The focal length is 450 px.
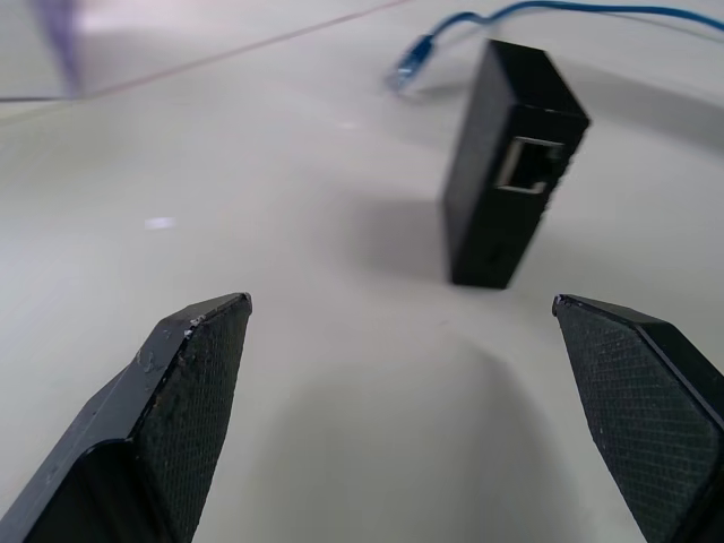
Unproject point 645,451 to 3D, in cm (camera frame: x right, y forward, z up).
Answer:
(4.4, 6.8, -2.7)

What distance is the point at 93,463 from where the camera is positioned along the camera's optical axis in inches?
2.17

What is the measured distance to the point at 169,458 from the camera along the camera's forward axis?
0.063 meters

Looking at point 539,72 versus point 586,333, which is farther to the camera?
point 539,72

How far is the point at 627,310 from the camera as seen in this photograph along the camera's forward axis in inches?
3.41

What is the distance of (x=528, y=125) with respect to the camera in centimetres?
11.1

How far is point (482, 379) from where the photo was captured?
119mm

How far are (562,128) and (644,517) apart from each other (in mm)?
86

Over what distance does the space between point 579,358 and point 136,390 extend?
0.083 meters

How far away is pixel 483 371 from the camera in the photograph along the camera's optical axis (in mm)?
121

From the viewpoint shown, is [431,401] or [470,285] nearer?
[431,401]

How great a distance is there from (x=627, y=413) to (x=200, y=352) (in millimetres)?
71

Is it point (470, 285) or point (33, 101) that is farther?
point (33, 101)

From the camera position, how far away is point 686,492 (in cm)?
6.1

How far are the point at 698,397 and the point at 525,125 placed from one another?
0.244 feet

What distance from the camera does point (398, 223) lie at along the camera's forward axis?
6.39 inches

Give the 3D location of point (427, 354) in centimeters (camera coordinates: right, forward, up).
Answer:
(1.8, 12.4, -2.2)

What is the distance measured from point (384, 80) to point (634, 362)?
0.201 meters

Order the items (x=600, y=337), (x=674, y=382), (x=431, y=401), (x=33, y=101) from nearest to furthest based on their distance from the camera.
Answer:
(x=674, y=382) → (x=600, y=337) → (x=431, y=401) → (x=33, y=101)

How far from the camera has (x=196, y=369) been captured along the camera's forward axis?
2.83 inches

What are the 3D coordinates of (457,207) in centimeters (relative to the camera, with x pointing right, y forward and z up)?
(3.1, 14.7, 2.2)

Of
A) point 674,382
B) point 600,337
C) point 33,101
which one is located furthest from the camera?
point 33,101
